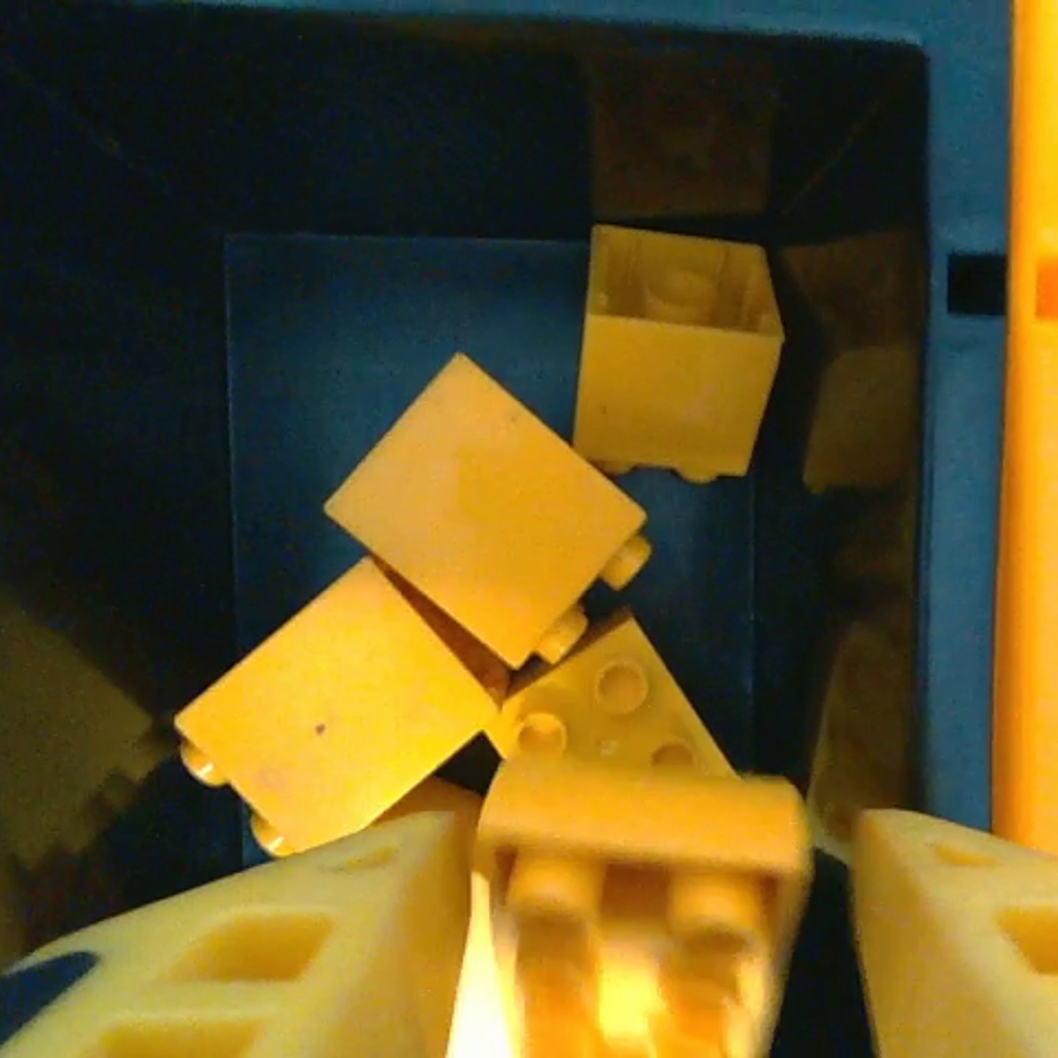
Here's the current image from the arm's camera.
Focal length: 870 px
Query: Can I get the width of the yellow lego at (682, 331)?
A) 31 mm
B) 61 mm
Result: A
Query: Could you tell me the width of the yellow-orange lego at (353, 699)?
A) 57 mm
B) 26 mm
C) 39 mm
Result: C
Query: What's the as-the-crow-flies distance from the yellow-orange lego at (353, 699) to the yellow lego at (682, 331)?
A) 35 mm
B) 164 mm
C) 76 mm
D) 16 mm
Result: C
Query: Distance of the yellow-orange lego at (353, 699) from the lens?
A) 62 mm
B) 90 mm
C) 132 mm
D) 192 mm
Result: C
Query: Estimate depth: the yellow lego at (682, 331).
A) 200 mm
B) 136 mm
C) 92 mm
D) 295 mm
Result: B
